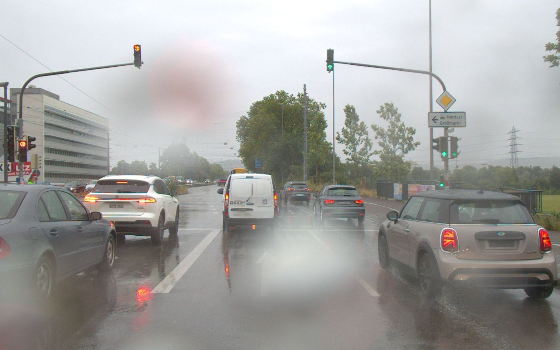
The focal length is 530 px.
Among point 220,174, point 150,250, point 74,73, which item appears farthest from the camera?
point 74,73

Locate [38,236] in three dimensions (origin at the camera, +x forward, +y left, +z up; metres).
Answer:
(5.87, 2.68, -0.65)

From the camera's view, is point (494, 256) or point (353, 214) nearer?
point (494, 256)

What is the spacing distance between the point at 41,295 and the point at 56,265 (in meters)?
0.62

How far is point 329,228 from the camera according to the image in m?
19.8

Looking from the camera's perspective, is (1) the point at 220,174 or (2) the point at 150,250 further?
(1) the point at 220,174

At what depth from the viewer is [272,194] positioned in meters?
16.1

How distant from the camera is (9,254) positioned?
5380 mm

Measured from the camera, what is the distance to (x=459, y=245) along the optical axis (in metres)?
6.78

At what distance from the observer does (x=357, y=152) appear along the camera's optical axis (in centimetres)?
4937

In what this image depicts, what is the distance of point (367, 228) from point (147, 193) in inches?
381

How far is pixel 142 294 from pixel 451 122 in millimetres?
14482

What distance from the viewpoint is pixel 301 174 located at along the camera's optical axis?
71.4 metres

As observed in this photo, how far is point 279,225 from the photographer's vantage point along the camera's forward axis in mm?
16125

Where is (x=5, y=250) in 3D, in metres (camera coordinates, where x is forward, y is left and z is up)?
(5.36, 2.79, -0.73)

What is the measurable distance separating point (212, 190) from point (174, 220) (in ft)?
4.95

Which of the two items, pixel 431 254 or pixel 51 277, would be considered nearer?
pixel 51 277

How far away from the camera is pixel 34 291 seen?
5.53 m

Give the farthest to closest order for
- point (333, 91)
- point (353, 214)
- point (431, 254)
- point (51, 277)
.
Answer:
point (333, 91) > point (353, 214) > point (431, 254) > point (51, 277)

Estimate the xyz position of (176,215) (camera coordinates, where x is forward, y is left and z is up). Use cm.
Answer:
(1533, 301, -113)

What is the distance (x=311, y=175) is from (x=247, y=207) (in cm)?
5559

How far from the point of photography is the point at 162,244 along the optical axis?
42.3 ft

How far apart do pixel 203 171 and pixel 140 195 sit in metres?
3.55
